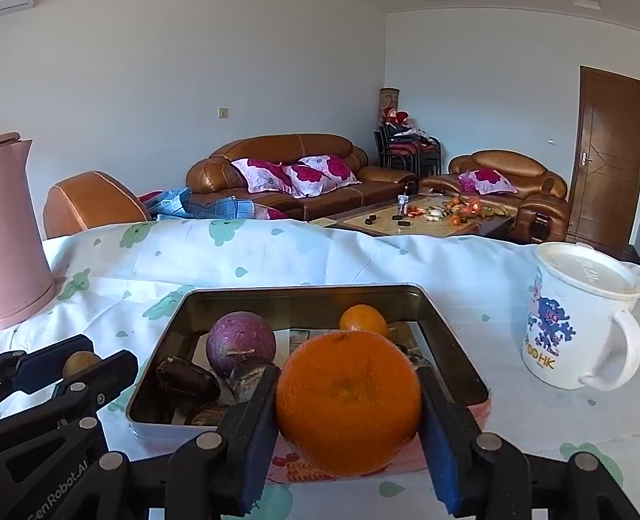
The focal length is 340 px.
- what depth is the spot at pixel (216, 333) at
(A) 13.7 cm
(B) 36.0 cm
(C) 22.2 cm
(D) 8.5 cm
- (C)
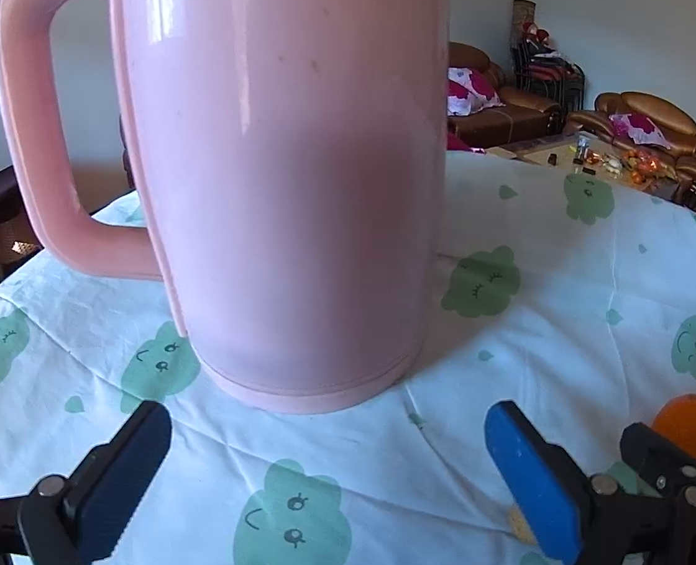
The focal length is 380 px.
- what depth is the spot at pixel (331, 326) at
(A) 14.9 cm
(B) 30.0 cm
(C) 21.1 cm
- (A)
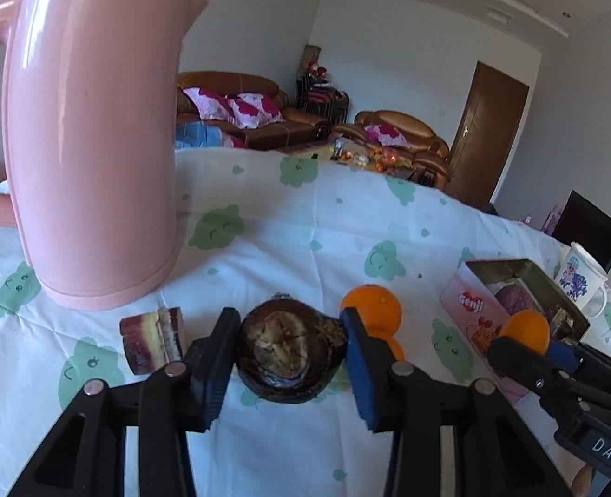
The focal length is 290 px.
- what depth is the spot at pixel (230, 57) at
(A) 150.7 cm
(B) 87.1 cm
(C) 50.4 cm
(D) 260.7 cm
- (D)
